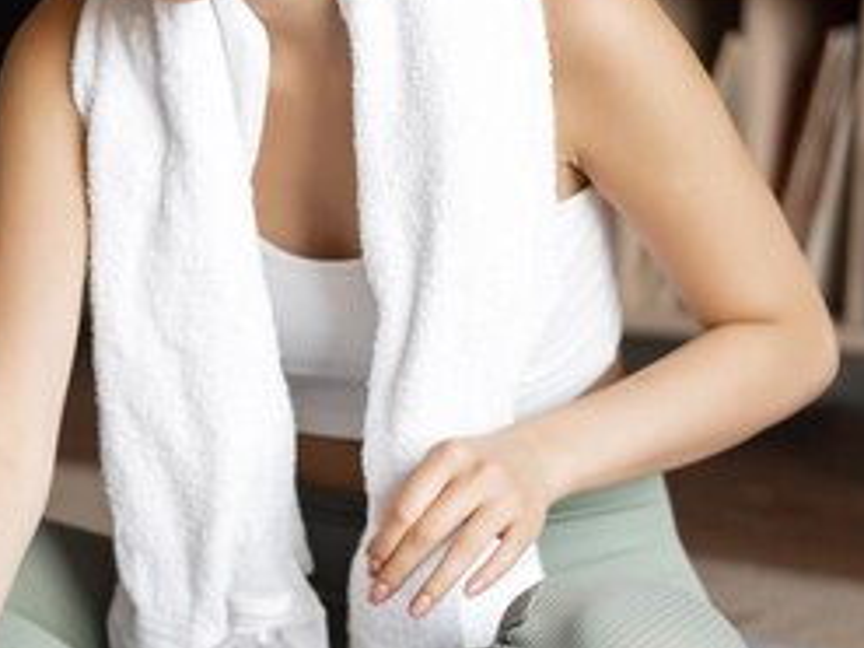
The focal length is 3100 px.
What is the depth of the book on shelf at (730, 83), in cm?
323.0
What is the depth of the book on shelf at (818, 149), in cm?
319.5
